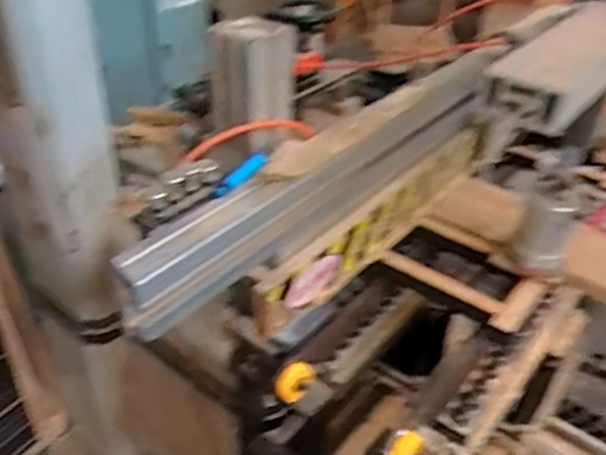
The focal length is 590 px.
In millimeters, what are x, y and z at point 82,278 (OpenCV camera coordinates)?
(-506, 116, 1319)

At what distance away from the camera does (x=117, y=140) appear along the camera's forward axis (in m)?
1.39

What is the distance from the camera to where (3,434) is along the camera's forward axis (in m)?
0.94

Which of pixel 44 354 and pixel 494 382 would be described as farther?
pixel 44 354

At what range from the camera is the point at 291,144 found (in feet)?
2.17

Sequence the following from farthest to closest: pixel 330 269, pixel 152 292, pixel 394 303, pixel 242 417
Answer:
pixel 242 417 > pixel 394 303 > pixel 330 269 > pixel 152 292

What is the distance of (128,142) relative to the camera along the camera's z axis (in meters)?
1.41

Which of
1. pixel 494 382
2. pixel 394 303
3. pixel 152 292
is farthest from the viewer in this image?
pixel 394 303

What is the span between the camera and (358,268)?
0.85m

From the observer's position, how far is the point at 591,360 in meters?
1.63

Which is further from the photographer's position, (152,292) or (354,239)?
(354,239)

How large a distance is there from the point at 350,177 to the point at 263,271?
0.508 feet

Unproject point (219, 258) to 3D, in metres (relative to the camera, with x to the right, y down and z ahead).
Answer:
(-0.082, 0.030, 0.568)

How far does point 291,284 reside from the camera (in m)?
0.70

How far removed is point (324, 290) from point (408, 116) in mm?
254

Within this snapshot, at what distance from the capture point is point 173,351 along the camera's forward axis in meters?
1.43

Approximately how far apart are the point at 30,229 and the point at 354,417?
83.4 centimetres

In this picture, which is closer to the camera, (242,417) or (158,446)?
(242,417)

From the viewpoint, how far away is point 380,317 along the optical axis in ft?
3.30

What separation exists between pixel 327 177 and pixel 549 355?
0.55 meters

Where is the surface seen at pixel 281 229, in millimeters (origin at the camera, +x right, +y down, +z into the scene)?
(-24, 2, 637)

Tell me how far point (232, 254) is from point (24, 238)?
0.96 meters

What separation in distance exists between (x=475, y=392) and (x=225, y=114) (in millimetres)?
516
